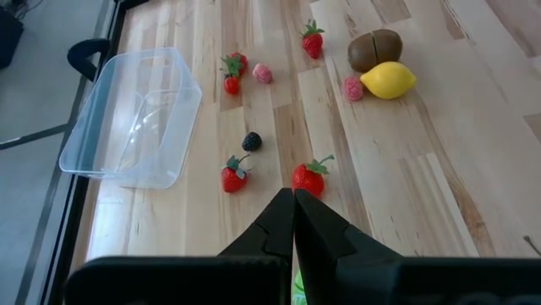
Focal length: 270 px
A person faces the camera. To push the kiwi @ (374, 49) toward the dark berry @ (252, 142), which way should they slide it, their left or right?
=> Right.
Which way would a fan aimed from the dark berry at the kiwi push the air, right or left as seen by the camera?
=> Right.
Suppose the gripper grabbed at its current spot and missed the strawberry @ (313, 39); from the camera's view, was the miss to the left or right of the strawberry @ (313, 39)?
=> Left.
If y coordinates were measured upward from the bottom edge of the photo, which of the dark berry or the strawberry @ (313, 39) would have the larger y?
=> The strawberry.
